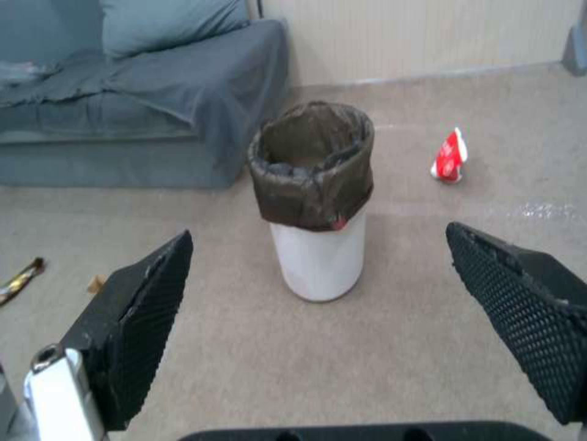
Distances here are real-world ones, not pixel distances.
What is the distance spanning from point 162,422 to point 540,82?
5.127 feet

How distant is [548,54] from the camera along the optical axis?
130.7cm

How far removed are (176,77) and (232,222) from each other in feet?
1.308

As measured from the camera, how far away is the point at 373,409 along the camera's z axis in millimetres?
490

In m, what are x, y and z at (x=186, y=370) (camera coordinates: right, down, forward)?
(-0.215, 0.227, 0.605)

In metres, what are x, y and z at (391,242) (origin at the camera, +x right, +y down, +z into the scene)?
(0.246, 0.037, 0.743)

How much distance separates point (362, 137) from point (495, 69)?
1.153m

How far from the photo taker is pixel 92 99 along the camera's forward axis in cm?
102.5

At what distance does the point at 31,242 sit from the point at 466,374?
138.3 cm

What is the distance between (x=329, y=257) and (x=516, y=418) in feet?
1.157

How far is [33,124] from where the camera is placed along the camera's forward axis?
45.54 inches

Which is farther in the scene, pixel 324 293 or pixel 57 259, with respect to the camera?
pixel 57 259

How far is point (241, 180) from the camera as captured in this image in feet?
3.608

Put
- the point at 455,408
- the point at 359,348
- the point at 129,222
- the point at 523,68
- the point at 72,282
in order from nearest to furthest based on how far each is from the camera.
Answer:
the point at 455,408 < the point at 359,348 < the point at 72,282 < the point at 129,222 < the point at 523,68

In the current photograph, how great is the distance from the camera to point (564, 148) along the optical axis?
0.874 meters

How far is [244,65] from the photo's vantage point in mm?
1056

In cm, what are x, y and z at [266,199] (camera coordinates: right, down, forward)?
(-4.9, -3.2, 56.5)

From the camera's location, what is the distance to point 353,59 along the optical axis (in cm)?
153.7

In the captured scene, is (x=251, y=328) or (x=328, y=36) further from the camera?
(x=328, y=36)

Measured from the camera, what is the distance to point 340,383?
53.0cm

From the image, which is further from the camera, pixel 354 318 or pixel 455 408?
pixel 354 318

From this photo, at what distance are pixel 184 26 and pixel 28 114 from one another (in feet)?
2.187

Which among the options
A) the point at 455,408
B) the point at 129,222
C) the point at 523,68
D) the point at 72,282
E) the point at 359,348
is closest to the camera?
the point at 455,408
